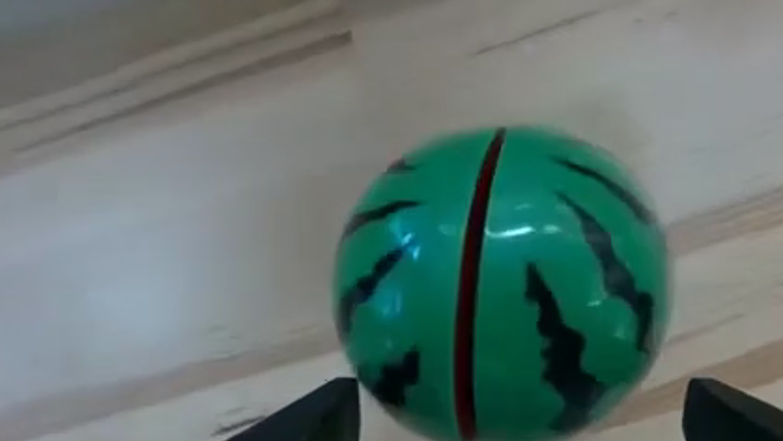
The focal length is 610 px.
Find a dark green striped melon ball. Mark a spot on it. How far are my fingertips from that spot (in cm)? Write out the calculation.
Where the fingertips would meet: pixel (537, 411), depth ≈ 11.0 cm
Dark green striped melon ball: pixel (499, 288), depth ≈ 9.1 cm
Ahead = object depth - fingertip depth = 9.1 - 11.0 = -1.9 cm
Right of the fingertips ≈ -0.7 cm
Down from the fingertips ≈ -2.2 cm
Straight-line distance = √(ahead² + right² + down²) = √((-1.9)² + (-0.7)² + (-2.2)²) = 3.0 cm
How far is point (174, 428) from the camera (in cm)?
15.7
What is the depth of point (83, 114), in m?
0.130
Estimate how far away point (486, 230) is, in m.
0.091
